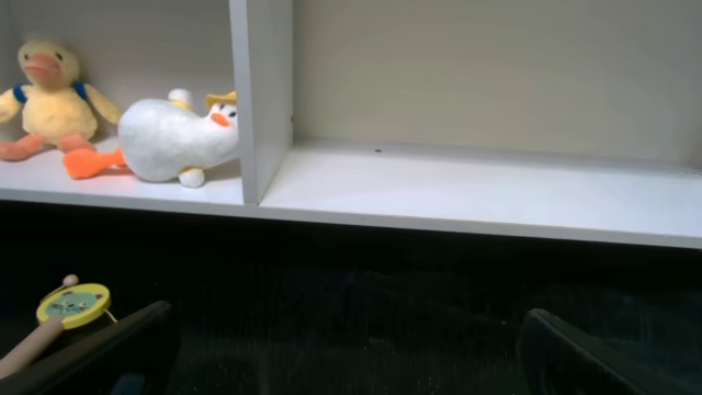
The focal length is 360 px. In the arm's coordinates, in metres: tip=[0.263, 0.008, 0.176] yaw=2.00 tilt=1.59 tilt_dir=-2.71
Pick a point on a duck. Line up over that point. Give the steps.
Duck: pixel (59, 121)
Going straight down, the gripper lands: below the image
Offset right in the image ≈ -0.313 m
Offset up in the image ≈ 0.294 m
Image right, in the arm's axes = (cos(yaw), sin(yaw)) = (cos(2.00), sin(2.00)) = (-0.416, 0.909)
Image up, in the arm's axes = (-sin(yaw), cos(yaw)) = (-0.909, -0.416)
Move = offset right · image right + offset up · image up = -0.313 · (-0.416, 0.909) + 0.294 · (-0.909, -0.416) = (-0.137, -0.407) m
Target = tip + move = (0.263, 0.008) + (-0.137, -0.407) = (0.126, -0.399) m
Length of the move = √((-0.137)² + (-0.407)²) = 0.429 m
Lined up to begin with (within 0.02 m)? 0.429 ≥ 0.02, so no
